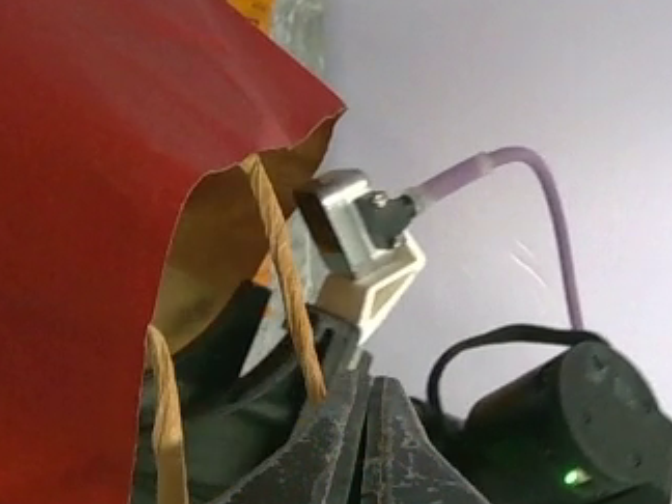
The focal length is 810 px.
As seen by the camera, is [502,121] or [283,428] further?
[502,121]

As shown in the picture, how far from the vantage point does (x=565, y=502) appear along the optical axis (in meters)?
0.305

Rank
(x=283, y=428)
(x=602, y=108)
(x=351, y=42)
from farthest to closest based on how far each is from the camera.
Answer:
(x=351, y=42), (x=602, y=108), (x=283, y=428)

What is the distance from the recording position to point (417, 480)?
0.092 m

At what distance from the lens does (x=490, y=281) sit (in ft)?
2.680

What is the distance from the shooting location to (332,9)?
0.858m

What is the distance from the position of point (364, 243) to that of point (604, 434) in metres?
0.118

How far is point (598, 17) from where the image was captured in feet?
2.425

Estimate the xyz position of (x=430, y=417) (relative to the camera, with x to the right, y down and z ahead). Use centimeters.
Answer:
(4.1, 7.2, 34.9)

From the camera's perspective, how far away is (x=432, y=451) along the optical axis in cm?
10.3

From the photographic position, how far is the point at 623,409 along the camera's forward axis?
1.003 feet

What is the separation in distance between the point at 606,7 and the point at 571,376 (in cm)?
53.6

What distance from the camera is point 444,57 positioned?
0.811m

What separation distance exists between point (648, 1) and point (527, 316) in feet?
1.036

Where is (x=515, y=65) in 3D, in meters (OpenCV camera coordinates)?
(0.174, -0.179, 0.779)

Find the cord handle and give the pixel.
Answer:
[289,276]

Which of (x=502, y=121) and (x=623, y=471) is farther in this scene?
(x=502, y=121)
